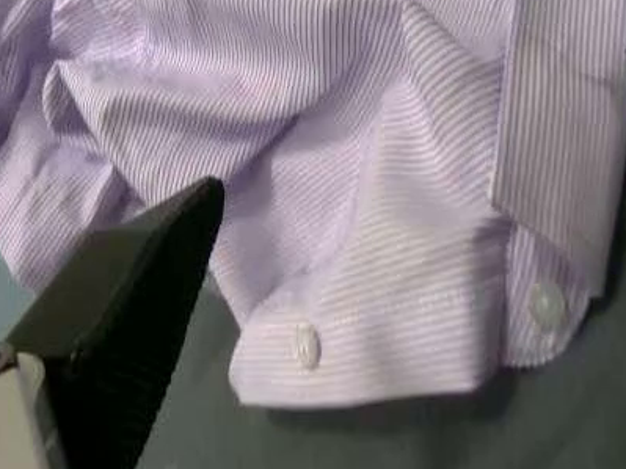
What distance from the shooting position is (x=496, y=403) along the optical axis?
187mm

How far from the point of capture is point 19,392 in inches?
2.97

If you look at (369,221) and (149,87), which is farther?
(149,87)

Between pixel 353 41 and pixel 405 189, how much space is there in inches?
1.96

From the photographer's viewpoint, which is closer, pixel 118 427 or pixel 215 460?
pixel 118 427

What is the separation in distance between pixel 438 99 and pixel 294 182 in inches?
3.40

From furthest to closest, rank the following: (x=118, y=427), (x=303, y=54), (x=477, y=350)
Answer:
1. (x=303, y=54)
2. (x=477, y=350)
3. (x=118, y=427)

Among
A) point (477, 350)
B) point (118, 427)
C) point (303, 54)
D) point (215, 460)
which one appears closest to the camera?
point (118, 427)

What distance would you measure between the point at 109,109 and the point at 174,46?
0.040m

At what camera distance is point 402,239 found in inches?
7.44

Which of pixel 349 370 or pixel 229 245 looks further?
pixel 229 245

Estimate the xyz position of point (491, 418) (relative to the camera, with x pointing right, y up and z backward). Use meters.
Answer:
(0.067, -0.051, -0.187)

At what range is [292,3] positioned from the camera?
210 millimetres

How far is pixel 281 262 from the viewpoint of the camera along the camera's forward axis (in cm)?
25.3

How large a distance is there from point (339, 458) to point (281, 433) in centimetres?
3.8

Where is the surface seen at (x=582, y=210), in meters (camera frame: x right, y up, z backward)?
(0.092, 0.006, -0.164)

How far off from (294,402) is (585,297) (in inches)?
4.75

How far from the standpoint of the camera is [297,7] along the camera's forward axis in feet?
0.690

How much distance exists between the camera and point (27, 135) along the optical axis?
0.284m

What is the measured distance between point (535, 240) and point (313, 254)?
0.359 feet

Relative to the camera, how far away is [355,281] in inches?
7.75

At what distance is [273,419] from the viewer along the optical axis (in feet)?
0.838

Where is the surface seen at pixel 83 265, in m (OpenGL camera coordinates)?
(-0.040, -0.004, -0.098)
